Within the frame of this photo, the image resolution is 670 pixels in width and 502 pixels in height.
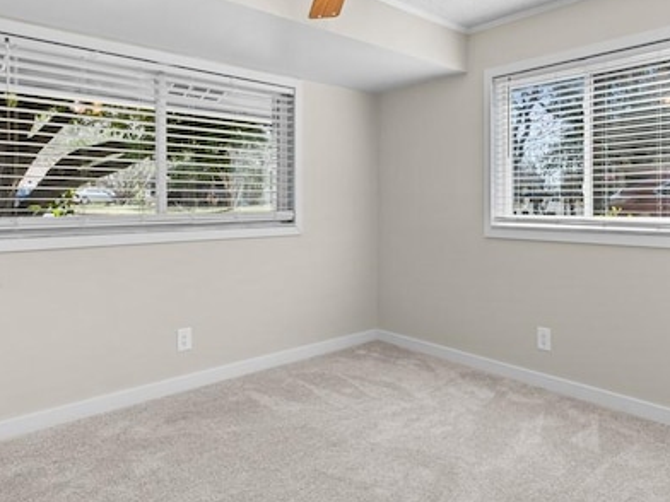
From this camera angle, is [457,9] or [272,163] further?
[272,163]

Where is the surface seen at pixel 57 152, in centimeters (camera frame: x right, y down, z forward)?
(-146, -53, 289)

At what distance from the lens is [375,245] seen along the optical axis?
4.35m

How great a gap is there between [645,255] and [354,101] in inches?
94.2

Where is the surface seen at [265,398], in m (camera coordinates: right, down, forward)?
(-0.39, 0.85, 3.18)

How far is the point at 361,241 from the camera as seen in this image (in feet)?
14.0

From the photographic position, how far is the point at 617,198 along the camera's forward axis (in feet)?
9.22

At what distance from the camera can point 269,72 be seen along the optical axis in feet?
11.7

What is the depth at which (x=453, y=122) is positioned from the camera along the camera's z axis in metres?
3.64

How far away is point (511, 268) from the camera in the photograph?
3.36 meters

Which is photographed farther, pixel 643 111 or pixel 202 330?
pixel 202 330

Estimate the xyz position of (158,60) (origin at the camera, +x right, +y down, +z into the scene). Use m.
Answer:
(-1.03, -1.12, 3.11)

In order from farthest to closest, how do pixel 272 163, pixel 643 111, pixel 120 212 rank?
1. pixel 272 163
2. pixel 120 212
3. pixel 643 111

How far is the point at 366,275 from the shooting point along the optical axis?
14.2 feet

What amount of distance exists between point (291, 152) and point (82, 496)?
2386 mm

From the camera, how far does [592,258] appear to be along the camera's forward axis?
292 centimetres

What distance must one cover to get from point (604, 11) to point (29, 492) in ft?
11.7

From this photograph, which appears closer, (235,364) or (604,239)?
(604,239)

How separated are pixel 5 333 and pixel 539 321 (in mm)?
2922

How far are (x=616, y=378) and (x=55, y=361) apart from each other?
3.02 m

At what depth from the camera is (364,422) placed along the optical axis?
2.81 m

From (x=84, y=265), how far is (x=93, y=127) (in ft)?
2.50

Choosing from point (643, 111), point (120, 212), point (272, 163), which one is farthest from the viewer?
point (272, 163)
